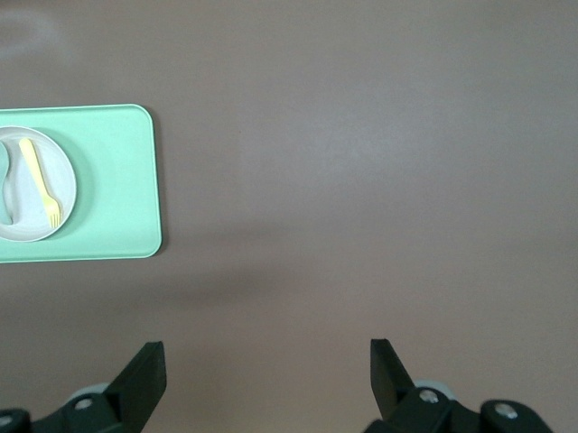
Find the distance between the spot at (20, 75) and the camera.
Approximately 594 mm.
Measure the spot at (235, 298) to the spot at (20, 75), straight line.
About 535 mm apart.
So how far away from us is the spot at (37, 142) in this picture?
Its depth is about 598 mm.
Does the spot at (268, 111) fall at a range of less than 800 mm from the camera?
yep
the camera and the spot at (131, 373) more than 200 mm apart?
nope
